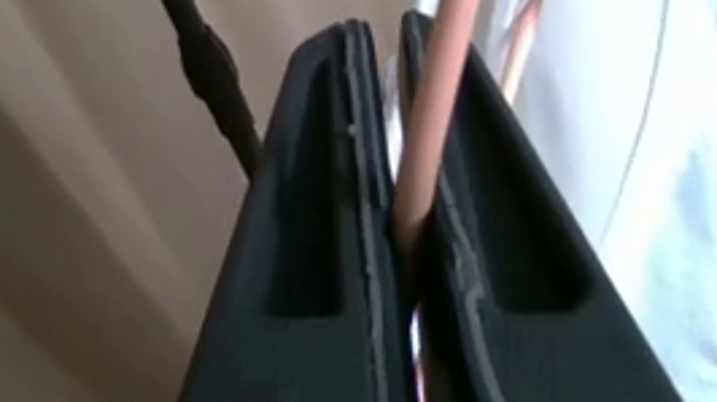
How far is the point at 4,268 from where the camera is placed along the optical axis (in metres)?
0.884

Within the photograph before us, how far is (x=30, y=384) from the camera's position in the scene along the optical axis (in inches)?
38.47

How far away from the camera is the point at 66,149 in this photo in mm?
889

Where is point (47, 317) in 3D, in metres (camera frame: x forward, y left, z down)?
(0.960, 0.341, 0.125)

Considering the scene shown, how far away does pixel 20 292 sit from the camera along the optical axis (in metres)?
0.915

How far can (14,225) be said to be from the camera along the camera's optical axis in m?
0.872

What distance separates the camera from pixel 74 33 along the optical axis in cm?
84.0

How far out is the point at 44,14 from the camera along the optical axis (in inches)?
31.60

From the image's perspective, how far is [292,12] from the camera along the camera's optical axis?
3.623ft

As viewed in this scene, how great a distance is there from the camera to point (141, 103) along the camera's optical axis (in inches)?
37.46
